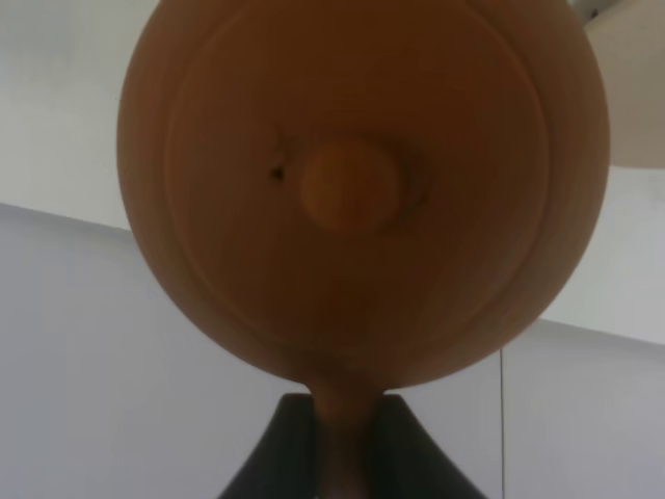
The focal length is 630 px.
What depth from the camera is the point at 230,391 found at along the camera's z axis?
1.282ft

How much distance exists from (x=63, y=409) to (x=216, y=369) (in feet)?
0.30

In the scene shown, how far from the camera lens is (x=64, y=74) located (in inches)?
11.45

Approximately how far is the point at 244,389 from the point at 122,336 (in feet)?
0.26

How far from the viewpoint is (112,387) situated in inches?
15.08

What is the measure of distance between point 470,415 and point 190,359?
0.18m

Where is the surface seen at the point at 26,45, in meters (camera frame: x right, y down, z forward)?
(-0.132, -0.088, 0.276)

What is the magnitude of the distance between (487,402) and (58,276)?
0.27 metres

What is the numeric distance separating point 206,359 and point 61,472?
0.10 meters

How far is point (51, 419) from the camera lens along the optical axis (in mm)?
375

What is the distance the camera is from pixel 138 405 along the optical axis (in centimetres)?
38.5

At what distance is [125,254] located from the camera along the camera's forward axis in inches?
14.60

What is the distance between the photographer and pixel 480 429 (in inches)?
15.58

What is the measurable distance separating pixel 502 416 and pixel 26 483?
0.28 m

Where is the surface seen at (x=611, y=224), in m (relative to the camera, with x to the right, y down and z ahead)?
(0.134, -0.011, 0.305)

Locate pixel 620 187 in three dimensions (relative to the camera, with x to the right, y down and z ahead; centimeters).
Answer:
(13.2, -2.8, 29.1)

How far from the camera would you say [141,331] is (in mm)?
382

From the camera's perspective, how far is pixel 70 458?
37.4 cm
